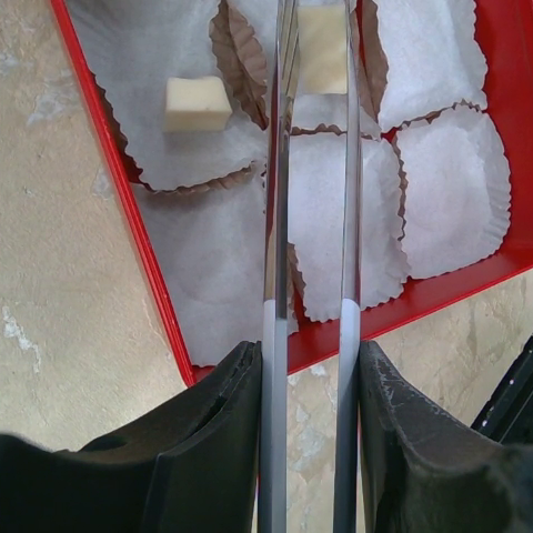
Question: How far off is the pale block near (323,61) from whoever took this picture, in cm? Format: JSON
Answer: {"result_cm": 16.2}

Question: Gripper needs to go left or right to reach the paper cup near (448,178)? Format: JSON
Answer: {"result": "right"}

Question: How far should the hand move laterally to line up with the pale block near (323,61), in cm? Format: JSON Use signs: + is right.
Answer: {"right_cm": 0.3}

